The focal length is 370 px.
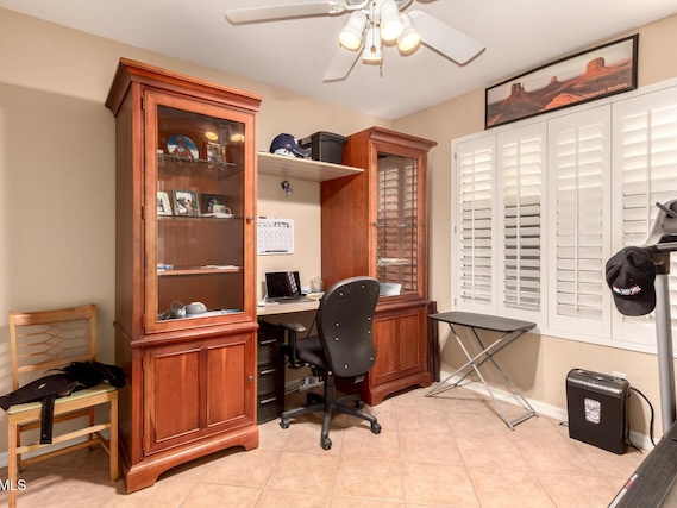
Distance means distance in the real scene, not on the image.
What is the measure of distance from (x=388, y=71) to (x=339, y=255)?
1569 millimetres

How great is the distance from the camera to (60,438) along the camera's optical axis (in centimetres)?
183

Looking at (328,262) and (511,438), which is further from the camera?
(328,262)

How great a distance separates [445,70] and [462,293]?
75.3 inches

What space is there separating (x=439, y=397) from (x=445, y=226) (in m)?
1.57

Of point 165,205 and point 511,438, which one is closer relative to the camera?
point 165,205

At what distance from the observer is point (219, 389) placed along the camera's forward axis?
222 cm

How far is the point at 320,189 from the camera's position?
351cm

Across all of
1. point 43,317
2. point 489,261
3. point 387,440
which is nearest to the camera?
point 43,317

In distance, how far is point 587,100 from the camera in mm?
2664

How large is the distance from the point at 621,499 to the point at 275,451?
5.77 feet

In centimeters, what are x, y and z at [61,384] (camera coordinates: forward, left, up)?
(187, 147, -69)

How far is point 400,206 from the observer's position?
3.37 m

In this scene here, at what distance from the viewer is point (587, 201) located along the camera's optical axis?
2.66 meters

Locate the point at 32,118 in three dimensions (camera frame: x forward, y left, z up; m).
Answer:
(2.15, 1.87, 0.83)

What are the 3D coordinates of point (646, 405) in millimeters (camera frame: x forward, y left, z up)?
(2429, -1968, -968)

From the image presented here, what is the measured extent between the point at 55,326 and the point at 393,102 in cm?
333

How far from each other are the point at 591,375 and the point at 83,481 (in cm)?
321

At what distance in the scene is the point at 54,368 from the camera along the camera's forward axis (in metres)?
2.16

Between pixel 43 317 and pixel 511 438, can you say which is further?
pixel 511 438

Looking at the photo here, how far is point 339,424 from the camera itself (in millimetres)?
2702

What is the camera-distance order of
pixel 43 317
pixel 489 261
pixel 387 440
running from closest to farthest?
pixel 43 317 → pixel 387 440 → pixel 489 261

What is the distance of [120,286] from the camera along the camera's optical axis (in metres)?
2.24
